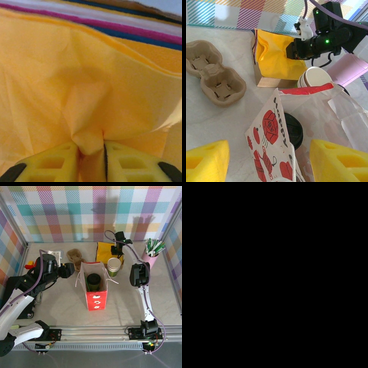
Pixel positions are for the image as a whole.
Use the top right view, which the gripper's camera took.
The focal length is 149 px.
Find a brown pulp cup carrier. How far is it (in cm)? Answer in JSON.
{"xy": [211, 72], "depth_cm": 39.6}
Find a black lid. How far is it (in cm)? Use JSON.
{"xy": [294, 129], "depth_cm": 32.1}
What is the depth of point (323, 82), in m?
0.407
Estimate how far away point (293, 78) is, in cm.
52.3
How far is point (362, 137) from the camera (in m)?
0.235
